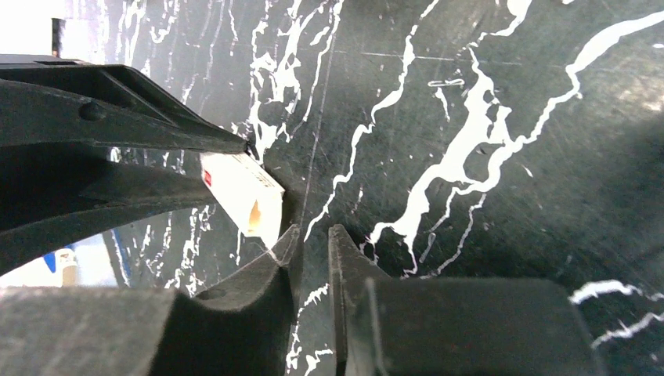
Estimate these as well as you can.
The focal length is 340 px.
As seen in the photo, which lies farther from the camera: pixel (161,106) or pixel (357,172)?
pixel (161,106)
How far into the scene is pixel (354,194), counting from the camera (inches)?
5.7
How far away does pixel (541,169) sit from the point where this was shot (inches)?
3.8
